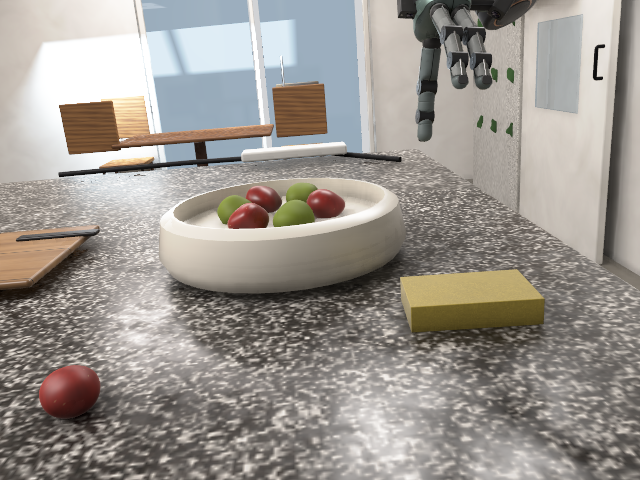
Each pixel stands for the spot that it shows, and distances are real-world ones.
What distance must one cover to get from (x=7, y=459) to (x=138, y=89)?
5.506 meters

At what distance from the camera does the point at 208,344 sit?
2.022 ft

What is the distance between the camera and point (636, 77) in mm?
2991

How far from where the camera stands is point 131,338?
0.645m

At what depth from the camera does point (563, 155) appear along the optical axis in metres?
3.582

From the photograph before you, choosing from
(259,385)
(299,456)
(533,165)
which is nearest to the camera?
(299,456)

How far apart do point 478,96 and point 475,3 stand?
470.8 centimetres

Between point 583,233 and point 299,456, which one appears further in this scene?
point 583,233

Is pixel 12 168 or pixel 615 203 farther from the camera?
pixel 12 168

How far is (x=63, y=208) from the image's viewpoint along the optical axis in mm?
1367

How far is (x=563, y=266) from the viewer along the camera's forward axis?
0.757 metres

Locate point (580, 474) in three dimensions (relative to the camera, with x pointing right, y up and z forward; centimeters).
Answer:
(17.8, -16.0, 38.7)

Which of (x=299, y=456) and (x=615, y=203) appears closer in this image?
(x=299, y=456)

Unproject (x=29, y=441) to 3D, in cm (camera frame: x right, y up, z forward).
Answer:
(-24.1, -16.7, 47.1)

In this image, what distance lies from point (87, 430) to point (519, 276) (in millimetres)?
477

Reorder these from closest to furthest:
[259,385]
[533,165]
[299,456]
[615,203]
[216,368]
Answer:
1. [299,456]
2. [259,385]
3. [216,368]
4. [615,203]
5. [533,165]

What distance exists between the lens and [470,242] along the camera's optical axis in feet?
2.898

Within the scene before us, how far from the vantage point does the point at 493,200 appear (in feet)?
3.688

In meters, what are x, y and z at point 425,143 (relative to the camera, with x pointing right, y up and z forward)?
(1.073, 0.982, 5.768)

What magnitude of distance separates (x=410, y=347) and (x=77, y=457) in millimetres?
317

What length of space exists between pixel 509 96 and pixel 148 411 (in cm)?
432.1

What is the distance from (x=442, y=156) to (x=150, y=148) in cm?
295.1

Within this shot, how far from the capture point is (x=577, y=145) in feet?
11.126
